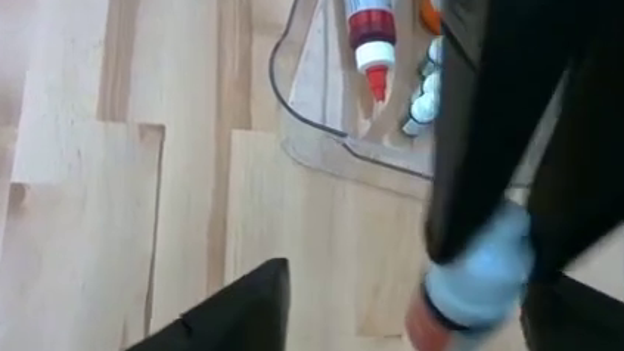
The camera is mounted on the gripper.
- lens-to-spot at pixel 449,183 distance: 6.7 cm
- the spot at pixel 595,217 depth (from camera): 6.6 cm
- the spot at pixel 22,326 camera range: 29.7 cm
- the spot at pixel 257,27 depth (from camera): 36.6 cm
- the spot at pixel 22,326 ↔ the spot at pixel 257,27 distance: 24.8 cm
- depth reading for the spot at pixel 56,140: 32.7 cm
- the spot at pixel 67,131 observed depth: 32.9 cm
- lens-to-spot at pixel 77,5 distance: 35.2 cm
